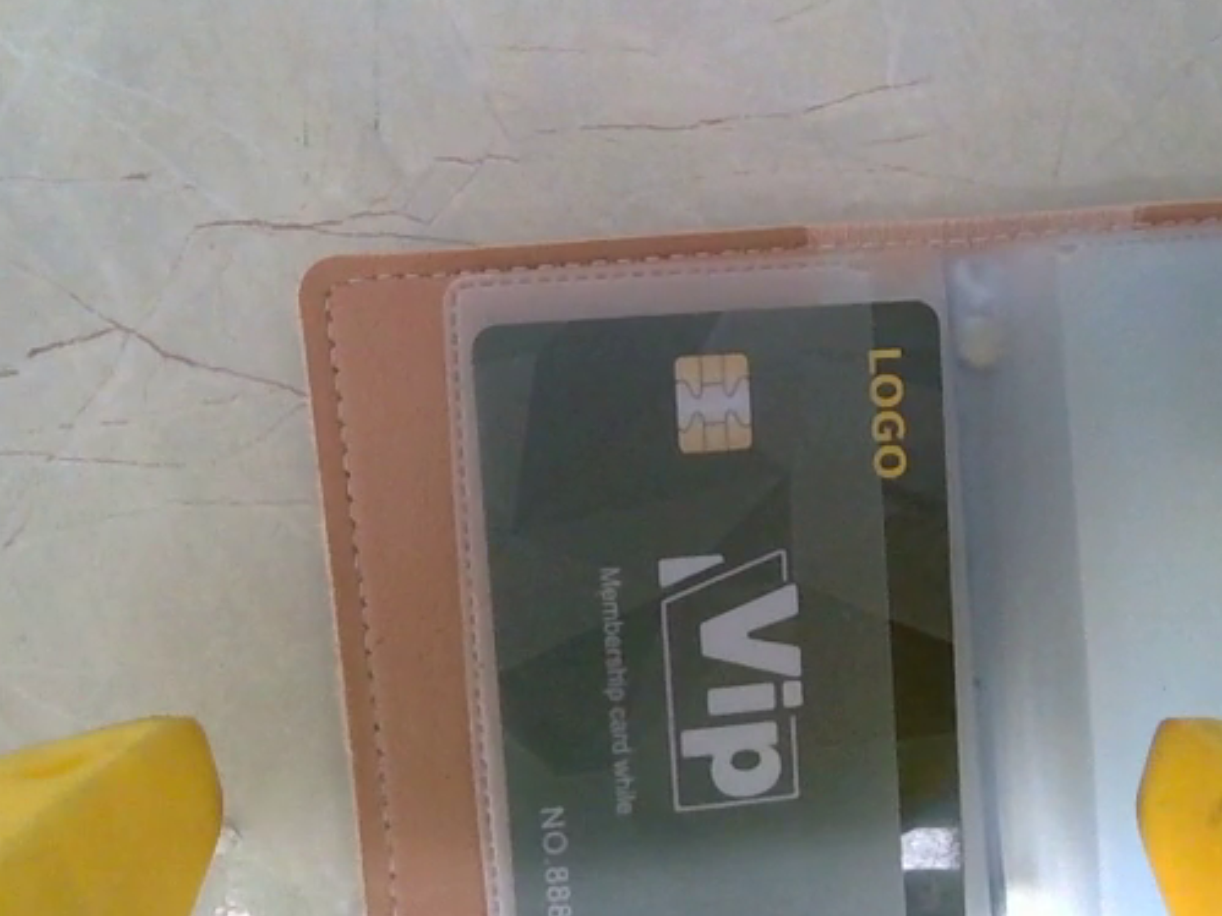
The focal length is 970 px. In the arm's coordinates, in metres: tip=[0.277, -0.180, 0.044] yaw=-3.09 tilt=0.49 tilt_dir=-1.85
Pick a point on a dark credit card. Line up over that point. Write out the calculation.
Dark credit card: pixel (716, 486)
Going straight down, the gripper lands at: (651, 716)
Error right in the picture: about 0.007 m
Error up in the picture: about 0.026 m
Picture right, in the arm's axes = (cos(yaw), sin(yaw)) = (cos(-3.09), sin(-3.09)) = (-0.999, -0.052)
Picture up, in the arm's axes = (-sin(yaw), cos(yaw)) = (0.052, -0.999)
Move = error right * picture right + error up * picture up = 0.007 * (-0.999, -0.052) + 0.026 * (0.052, -0.999) = (-0.006, -0.026) m
New position = tip + move = (0.277, -0.180) + (-0.006, -0.026) = (0.271, -0.206) m
Length of the move = sqrt((-0.006)^2 + (-0.026)^2) = 0.027 m
Lined up before the move (within 0.02 m)? 0.027 >= 0.02, so no
